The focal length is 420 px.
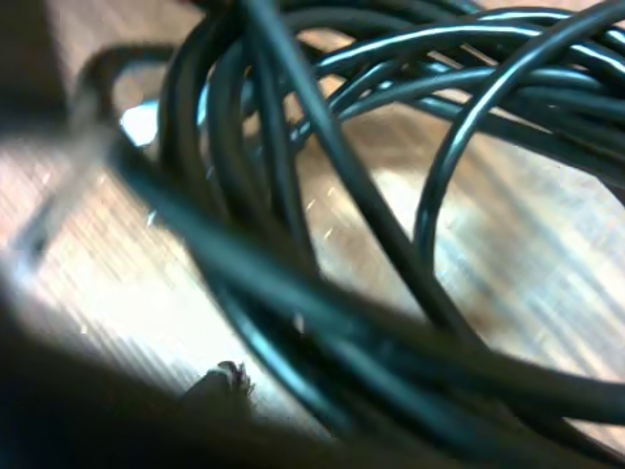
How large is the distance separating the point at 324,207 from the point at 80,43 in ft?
0.429

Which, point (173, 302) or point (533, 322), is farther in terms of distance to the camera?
point (173, 302)

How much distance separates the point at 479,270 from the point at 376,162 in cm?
5.6

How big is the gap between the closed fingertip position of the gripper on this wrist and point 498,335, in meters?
0.079

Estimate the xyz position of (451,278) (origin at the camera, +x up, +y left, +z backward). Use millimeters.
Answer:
(-16, -51, -152)

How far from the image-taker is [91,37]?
0.189 meters

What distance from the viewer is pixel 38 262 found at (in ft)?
0.595

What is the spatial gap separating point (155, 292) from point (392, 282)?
0.092m

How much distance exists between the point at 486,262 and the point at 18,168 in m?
0.195

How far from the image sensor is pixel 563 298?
0.144 metres

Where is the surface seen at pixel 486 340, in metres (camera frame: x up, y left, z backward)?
(-0.038, -0.063, -0.147)

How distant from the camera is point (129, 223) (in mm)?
176

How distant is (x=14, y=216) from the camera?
0.609ft

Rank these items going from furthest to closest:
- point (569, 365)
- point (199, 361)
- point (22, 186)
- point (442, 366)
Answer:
point (22, 186) > point (199, 361) > point (569, 365) > point (442, 366)

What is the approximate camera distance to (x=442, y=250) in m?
0.153

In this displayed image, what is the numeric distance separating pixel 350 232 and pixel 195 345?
7.3 centimetres

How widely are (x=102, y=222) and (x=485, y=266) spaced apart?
0.152 metres

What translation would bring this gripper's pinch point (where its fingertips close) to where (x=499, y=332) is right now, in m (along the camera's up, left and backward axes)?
(-0.001, -0.059, -0.052)

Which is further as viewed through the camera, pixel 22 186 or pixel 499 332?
pixel 22 186

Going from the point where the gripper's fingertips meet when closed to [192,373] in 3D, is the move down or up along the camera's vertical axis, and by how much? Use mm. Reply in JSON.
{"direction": "down", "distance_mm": 18}

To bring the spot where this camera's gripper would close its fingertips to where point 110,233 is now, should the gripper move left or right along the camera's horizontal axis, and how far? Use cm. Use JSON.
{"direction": "left", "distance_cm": 8.9}

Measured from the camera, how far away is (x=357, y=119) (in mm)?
165

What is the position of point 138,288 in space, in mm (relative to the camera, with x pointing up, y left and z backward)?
(-21, 68, -172)

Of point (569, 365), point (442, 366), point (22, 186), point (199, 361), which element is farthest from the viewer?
point (22, 186)

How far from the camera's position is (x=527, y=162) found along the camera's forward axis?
0.151 m

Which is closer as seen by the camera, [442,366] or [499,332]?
[442,366]

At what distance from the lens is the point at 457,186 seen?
0.508 feet
